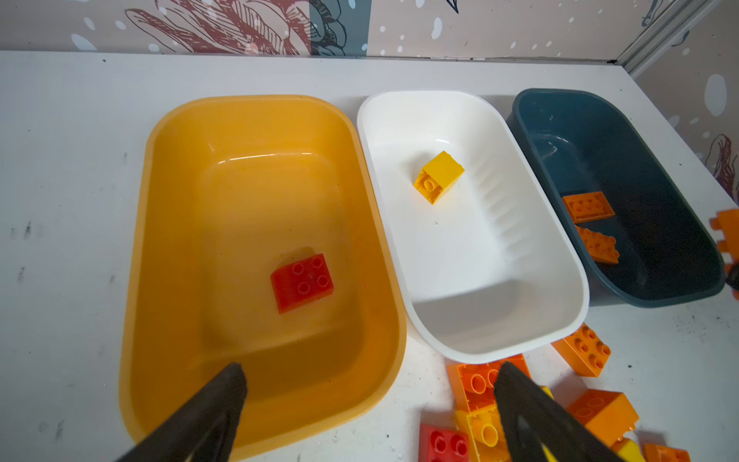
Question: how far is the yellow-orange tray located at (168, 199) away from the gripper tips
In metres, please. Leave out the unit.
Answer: 0.198

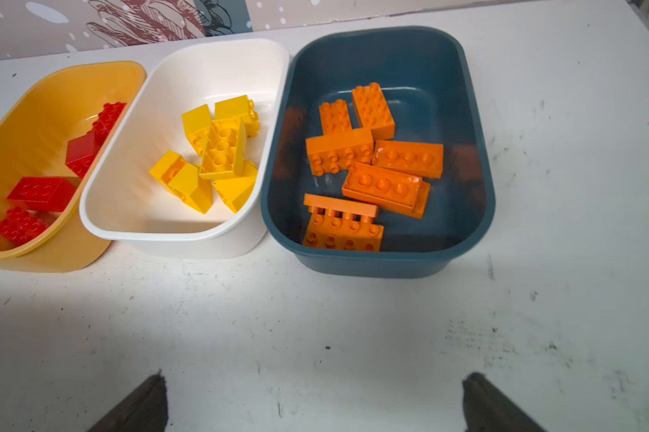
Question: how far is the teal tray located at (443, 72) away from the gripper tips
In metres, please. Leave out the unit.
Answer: 0.310

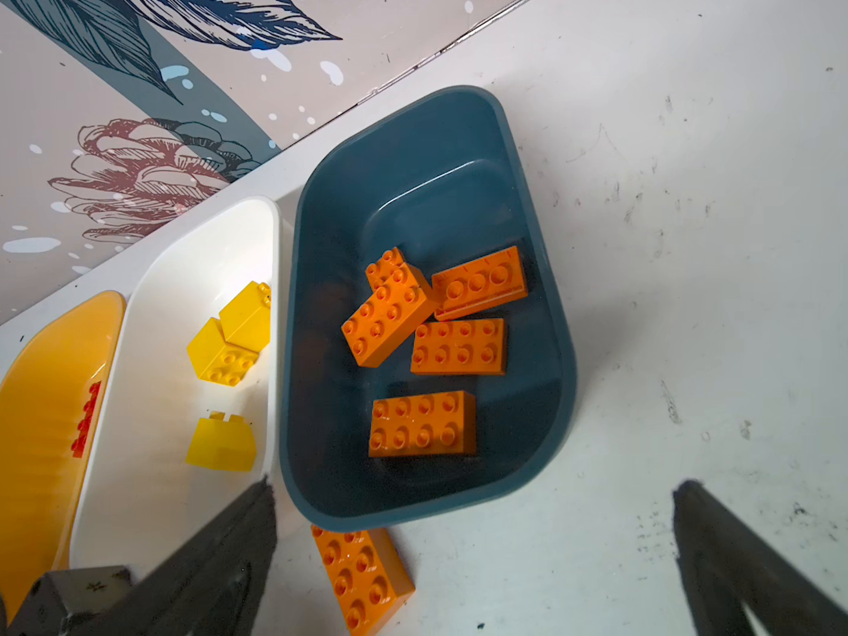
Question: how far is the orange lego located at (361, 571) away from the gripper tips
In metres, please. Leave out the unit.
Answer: 0.168

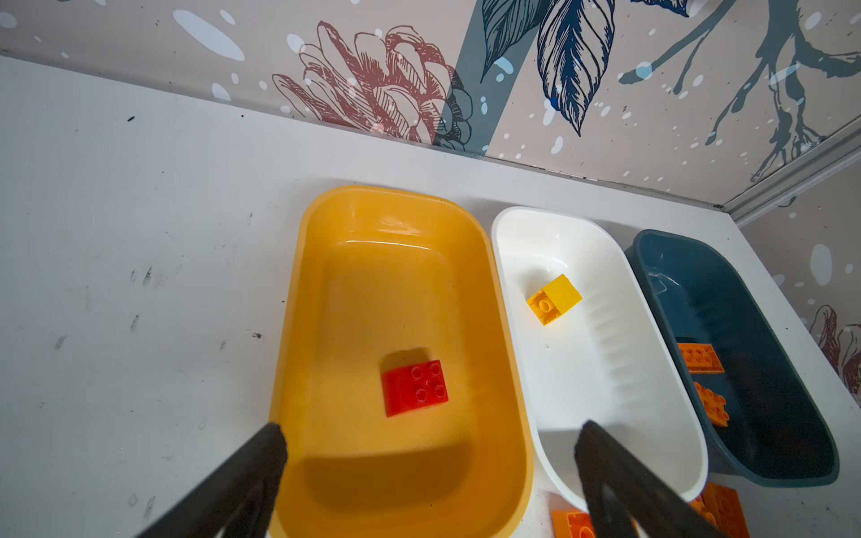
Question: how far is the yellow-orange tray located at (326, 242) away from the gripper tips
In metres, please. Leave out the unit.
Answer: 0.220

